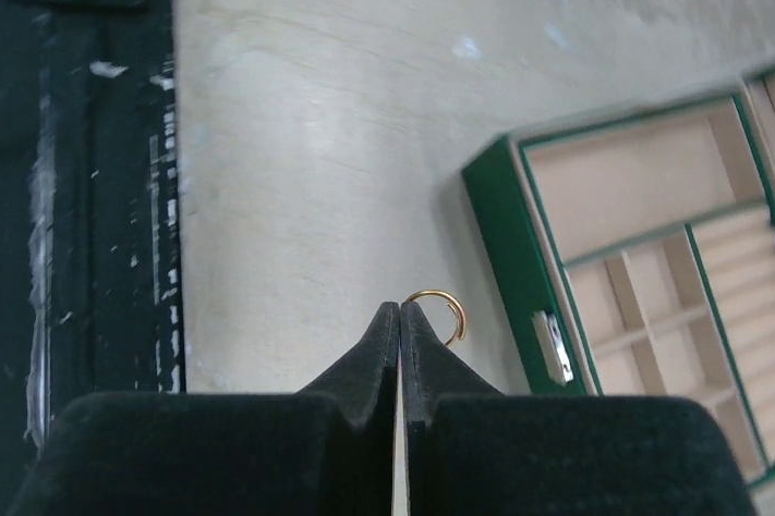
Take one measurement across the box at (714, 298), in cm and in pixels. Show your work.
Actual size ≈ 21.7 cm
Opposite edges: (659, 105), (766, 479)
Size in the image = sqrt((766 - 659)^2 + (479 - 105)^2) = 389 px
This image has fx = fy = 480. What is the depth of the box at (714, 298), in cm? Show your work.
Depth = focal length * actual size / size in the image = 480 * 21.7 / 389 = 26.8 cm
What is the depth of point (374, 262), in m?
0.281
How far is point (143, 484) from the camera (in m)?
0.030
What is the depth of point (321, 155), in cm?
28.2
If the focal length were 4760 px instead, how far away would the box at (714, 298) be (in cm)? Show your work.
Depth = focal length * actual size / size in the image = 4760 * 21.7 / 389 = 265.5 cm
